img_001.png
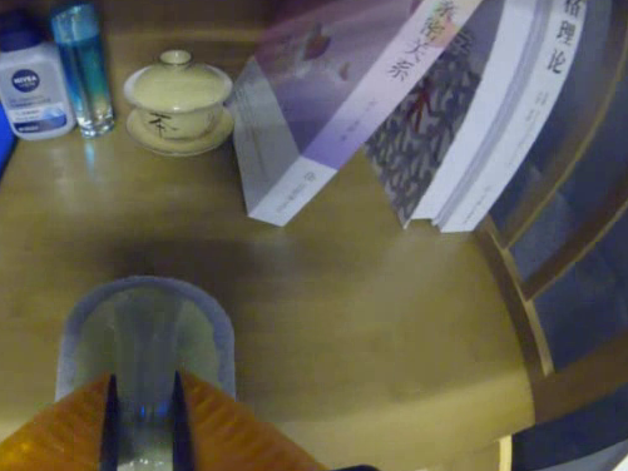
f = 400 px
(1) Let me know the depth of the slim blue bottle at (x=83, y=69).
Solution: ~25 centimeters
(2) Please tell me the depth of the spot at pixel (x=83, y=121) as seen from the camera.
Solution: ~29 centimeters
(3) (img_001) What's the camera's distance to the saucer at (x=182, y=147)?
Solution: ~30 centimeters
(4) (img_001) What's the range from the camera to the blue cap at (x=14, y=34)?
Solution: ~20 centimeters
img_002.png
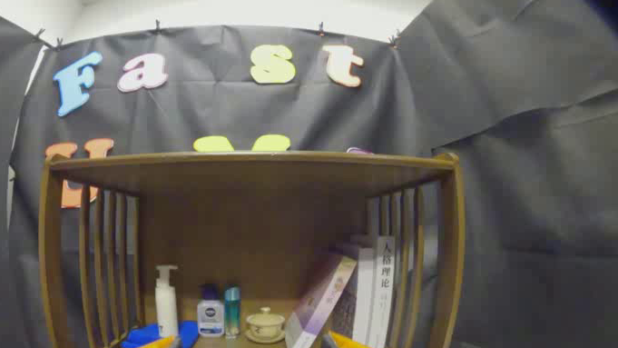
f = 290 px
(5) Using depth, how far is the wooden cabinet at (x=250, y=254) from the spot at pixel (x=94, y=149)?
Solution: ~83 centimeters
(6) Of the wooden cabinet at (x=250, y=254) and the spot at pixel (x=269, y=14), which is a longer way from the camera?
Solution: the spot at pixel (x=269, y=14)
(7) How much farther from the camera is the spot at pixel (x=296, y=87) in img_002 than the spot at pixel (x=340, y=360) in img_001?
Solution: 98 centimeters
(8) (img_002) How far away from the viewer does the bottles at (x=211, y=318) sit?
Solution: ~54 centimeters
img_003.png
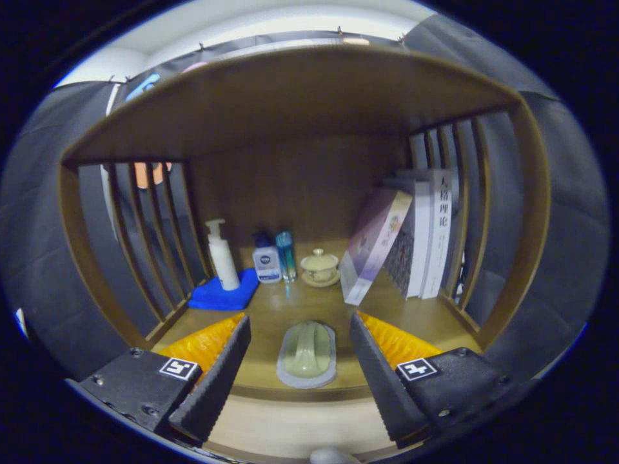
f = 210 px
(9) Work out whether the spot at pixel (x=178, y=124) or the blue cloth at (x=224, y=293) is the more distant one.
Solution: the blue cloth at (x=224, y=293)
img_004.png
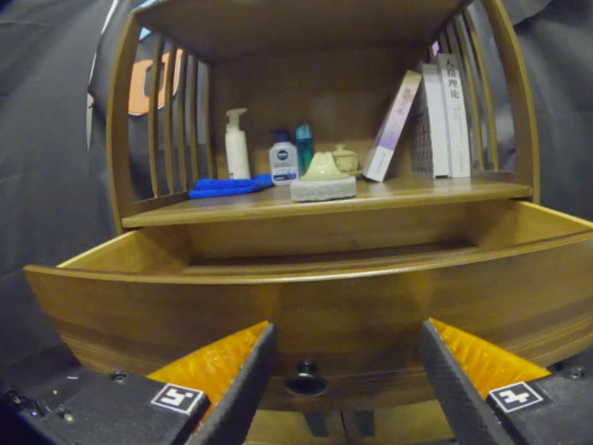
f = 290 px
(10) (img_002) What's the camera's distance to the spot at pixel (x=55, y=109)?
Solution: ~91 centimeters
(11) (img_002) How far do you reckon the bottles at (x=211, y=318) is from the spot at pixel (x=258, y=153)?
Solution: ~47 centimeters
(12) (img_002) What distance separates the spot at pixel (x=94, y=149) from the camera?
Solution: ~92 centimeters
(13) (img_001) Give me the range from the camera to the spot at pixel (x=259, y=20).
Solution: ~30 centimeters
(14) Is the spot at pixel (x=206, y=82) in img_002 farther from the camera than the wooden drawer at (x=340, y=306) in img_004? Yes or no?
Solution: yes
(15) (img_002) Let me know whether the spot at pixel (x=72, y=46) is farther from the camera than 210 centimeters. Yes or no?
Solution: no
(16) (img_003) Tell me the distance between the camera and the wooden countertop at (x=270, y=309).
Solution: ~38 centimeters
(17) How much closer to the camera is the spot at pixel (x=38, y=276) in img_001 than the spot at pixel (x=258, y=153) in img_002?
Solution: 13 centimeters
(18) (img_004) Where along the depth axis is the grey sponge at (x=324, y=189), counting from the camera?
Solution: ~31 centimeters
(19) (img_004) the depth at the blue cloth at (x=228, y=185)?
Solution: ~54 centimeters
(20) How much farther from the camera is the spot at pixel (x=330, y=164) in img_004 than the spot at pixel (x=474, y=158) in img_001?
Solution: 6 centimeters
